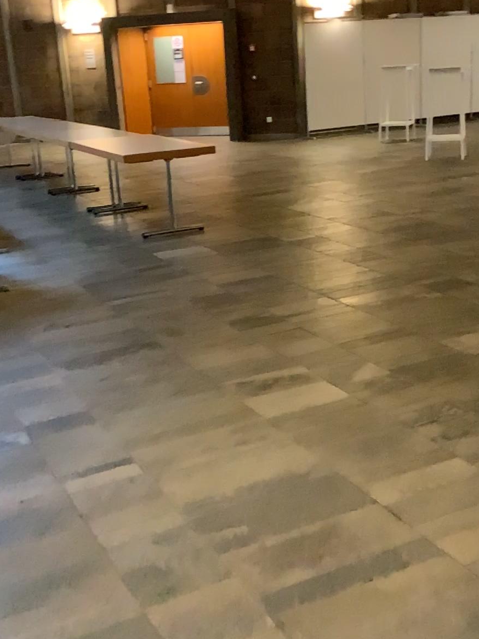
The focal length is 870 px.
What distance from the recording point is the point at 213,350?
15.0ft

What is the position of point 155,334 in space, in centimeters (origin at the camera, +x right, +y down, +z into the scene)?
(-46, 8, 487)

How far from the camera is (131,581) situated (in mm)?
2638

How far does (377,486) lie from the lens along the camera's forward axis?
3.08m

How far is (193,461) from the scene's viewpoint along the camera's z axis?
337 cm

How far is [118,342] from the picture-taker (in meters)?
4.78

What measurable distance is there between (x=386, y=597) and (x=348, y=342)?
2181 mm

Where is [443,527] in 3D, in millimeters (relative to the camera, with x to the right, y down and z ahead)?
(652, 664, 2790)

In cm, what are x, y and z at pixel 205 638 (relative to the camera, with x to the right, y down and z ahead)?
(-9, 85, 237)

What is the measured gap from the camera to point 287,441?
350cm

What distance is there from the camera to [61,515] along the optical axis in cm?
305

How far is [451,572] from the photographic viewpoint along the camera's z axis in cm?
256

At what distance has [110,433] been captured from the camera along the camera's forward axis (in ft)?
12.0
